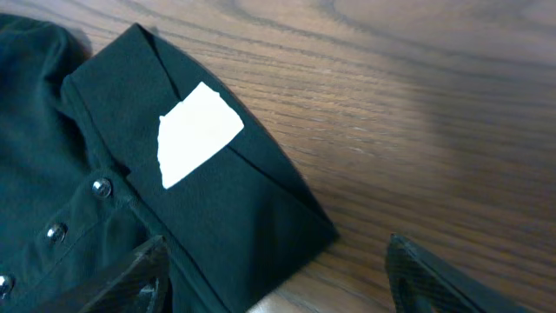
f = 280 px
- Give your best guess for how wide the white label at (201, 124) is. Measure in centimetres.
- 5.2 cm wide.
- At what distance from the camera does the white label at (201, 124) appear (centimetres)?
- Roughly 17.0 cm.
